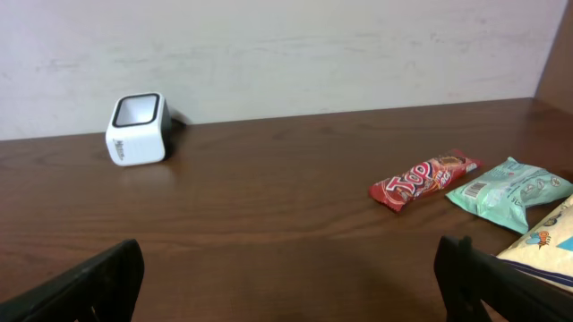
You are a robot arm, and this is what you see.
Determine the left-right offset of the green wipes pack at (x=517, y=186) from the fingertips. [centimetres] Reply in plain English.

The left/right displacement of the green wipes pack at (x=517, y=186) relative to the tool tip is 26.4 cm right.

How much more forward travel do the fingers need to be level with the yellow snack bag at (x=538, y=255) in centimetres? Reply in plain English.

The approach depth from the fingertips to the yellow snack bag at (x=538, y=255) is about 12.7 cm.

is the gripper right of the yellow snack bag at (x=538, y=255)

nope

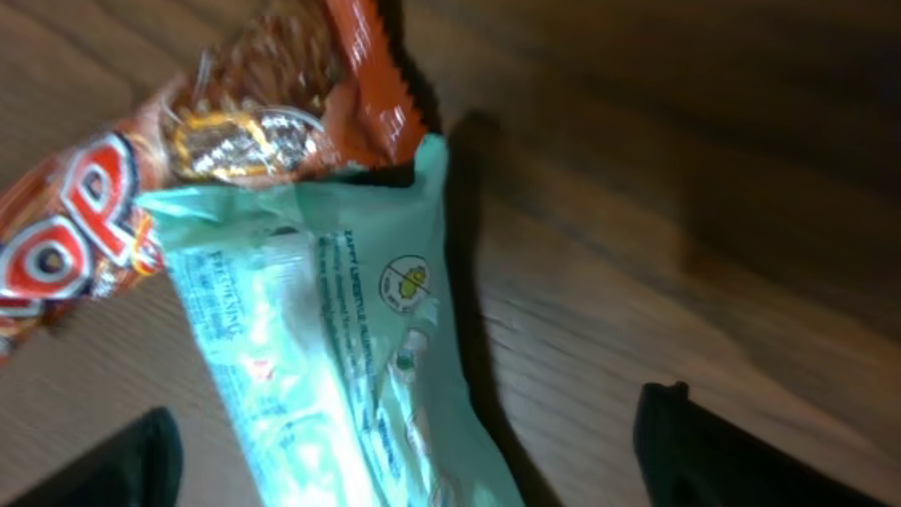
Determine the left-right offset of the green wipes pack at (x=307, y=260) from the fingertips. [centimetres] Reply in plain English.

The left/right displacement of the green wipes pack at (x=307, y=260) relative to the tool tip is 1.9 cm left.

How much more forward travel do the fingers need to be level with the green wipes pack at (x=307, y=260) in centimetres? Reply in plain English.

The approach depth from the fingertips to the green wipes pack at (x=307, y=260) is about 3.0 cm.

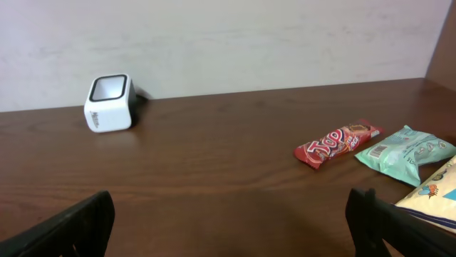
Determine the left-right offset of the yellow snack bag at (x=428, y=203) from the fingertips. [centimetres] Reply in plain English.

The left/right displacement of the yellow snack bag at (x=428, y=203) relative to the tool tip is 22.5 cm right.

How much more forward travel do the fingers need to be level with the yellow snack bag at (x=428, y=203) in centimetres? Reply in plain English.

The approach depth from the fingertips to the yellow snack bag at (x=428, y=203) is about 12.7 cm.

